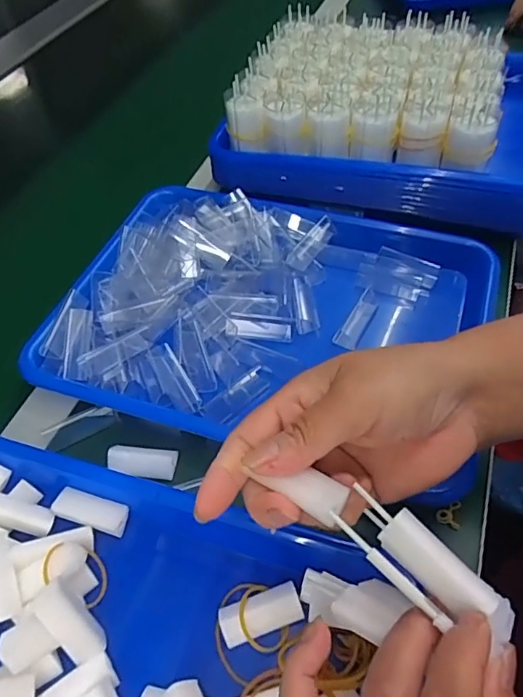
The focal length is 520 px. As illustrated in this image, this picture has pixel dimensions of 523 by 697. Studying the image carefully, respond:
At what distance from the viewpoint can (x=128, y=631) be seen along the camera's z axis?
30.3cm

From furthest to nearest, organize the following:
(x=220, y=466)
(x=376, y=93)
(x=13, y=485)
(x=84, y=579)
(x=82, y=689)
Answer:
(x=376, y=93) > (x=13, y=485) > (x=84, y=579) > (x=82, y=689) > (x=220, y=466)

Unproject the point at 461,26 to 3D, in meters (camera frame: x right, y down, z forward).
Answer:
(0.211, -0.340, 0.545)

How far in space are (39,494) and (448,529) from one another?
264mm

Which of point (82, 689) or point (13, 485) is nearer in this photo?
point (82, 689)

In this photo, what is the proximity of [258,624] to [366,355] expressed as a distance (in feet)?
0.534

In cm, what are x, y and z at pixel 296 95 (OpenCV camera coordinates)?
(3.2, -23.1, 47.2)

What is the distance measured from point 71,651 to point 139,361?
192 mm

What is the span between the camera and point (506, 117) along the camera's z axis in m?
0.574

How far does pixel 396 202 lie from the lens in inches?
18.55

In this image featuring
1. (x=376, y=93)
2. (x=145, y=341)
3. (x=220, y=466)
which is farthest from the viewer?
(x=376, y=93)

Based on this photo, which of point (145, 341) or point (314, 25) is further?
point (314, 25)

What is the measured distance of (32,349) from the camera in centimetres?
39.0

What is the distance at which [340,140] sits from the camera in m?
0.467

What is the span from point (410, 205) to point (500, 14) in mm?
583

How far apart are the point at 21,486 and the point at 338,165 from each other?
364 mm

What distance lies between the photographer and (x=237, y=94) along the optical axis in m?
0.483

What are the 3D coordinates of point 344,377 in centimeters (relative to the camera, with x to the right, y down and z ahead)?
(3.7, 1.3, 22.9)

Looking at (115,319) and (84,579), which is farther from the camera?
(115,319)

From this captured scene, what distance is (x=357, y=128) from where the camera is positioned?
451mm

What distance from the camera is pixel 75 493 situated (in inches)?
13.08

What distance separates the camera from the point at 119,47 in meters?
1.149

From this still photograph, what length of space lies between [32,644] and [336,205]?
412mm
